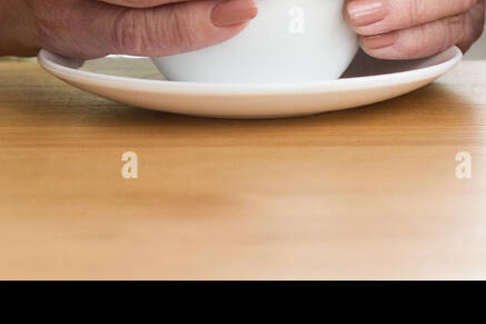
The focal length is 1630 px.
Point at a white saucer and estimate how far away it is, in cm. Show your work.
Pixel: (247, 98)
Edges: (39, 62), (452, 66)
Apparent size = sqrt((452 - 39)^2 + (66 - 62)^2) = 413 px
True size: about 15.1 cm
Distance = focal length * true size / apparent size = 1630 * 15.1 / 413 = 59.6 cm
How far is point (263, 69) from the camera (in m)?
0.600
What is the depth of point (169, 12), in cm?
59.1
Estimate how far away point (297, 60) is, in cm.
60.2
